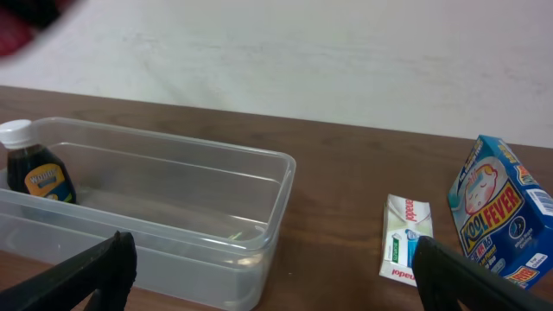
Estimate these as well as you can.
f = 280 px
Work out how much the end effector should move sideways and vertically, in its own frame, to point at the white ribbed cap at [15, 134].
left: 10.3 inches, down: 1.1 inches
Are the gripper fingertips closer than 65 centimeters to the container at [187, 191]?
yep
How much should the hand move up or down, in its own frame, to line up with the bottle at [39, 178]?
down: 3.1 inches
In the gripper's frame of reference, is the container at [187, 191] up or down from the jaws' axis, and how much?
down: 4.6 inches
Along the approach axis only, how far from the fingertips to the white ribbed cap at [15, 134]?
7.4 inches
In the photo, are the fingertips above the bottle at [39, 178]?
nope
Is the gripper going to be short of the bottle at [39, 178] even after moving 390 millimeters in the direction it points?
nope
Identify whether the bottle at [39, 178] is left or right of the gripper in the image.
left
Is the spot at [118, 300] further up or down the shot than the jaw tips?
down
